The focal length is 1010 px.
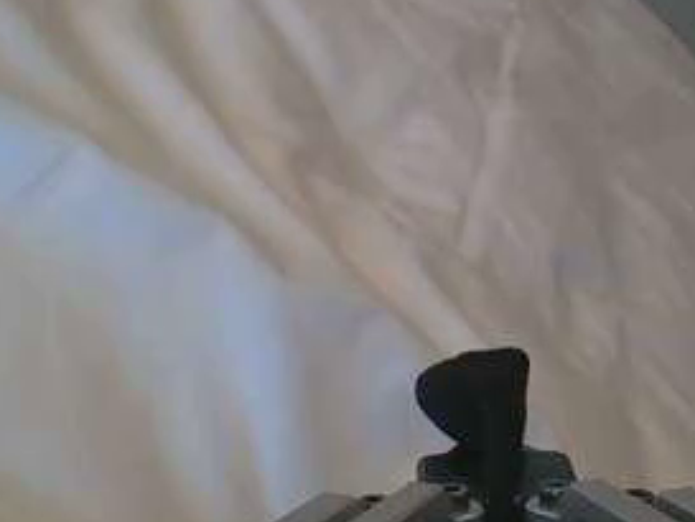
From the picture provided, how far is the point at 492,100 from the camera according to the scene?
0.581 meters

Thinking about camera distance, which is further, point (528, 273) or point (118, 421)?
point (528, 273)

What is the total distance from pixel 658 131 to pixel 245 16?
49.4cm

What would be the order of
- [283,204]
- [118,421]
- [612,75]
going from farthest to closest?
[612,75]
[283,204]
[118,421]

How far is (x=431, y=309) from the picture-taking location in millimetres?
340

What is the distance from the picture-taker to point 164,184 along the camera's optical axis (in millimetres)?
311

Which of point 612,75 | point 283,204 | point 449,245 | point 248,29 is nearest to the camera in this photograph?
point 283,204

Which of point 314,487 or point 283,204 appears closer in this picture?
point 314,487

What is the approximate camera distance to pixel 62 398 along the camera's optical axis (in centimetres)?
24.8

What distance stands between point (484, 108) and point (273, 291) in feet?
0.965

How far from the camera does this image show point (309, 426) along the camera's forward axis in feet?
0.917

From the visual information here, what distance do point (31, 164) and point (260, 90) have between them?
0.153m

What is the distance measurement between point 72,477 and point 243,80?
0.228m

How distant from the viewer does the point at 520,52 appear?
720mm

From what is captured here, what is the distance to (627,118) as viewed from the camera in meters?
0.805

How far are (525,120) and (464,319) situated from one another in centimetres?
27.1

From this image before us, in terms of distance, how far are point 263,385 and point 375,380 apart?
1.45 inches

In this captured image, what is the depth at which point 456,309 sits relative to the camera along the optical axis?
35.1 centimetres

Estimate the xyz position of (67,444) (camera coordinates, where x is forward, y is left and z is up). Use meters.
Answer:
(0.239, 0.064, -0.042)

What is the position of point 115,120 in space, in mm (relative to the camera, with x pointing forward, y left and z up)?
(330, 74, 45)

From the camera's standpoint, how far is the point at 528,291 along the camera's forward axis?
0.432 metres

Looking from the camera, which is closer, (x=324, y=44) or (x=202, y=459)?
(x=202, y=459)

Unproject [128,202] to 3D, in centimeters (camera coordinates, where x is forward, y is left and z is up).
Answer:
(29.6, 6.2, 1.7)
